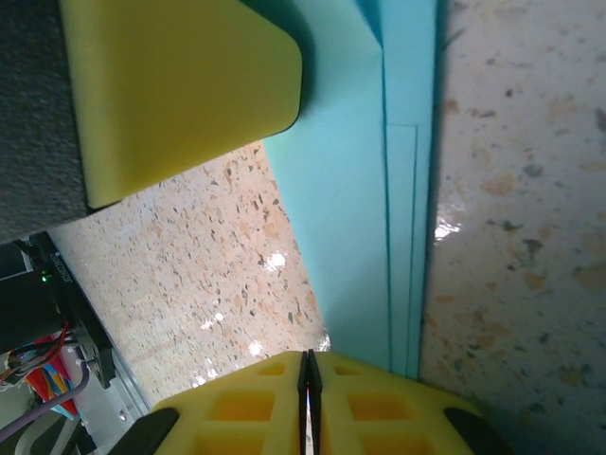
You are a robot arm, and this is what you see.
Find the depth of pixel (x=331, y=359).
8.2 centimeters.
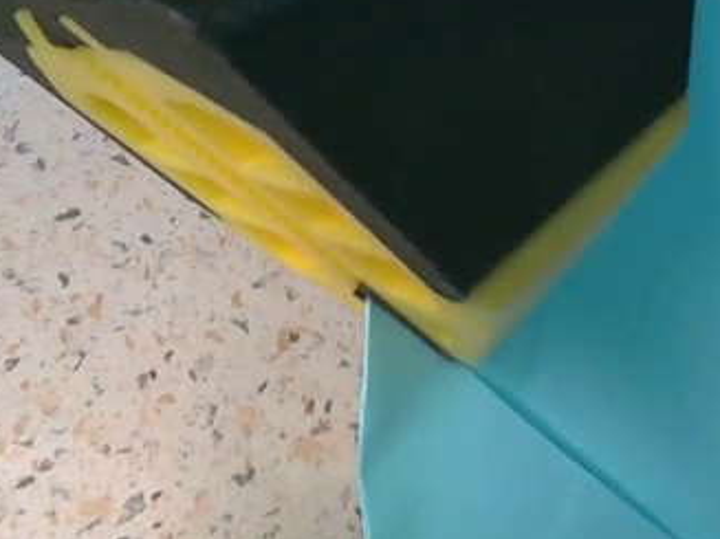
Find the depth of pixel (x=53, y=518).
14.2 centimeters.
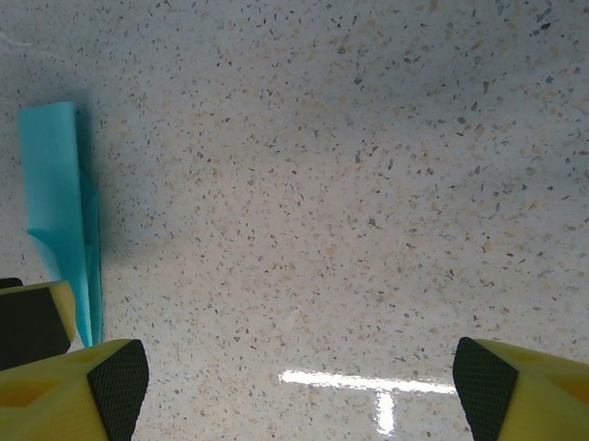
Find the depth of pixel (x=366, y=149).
17.2 centimeters.
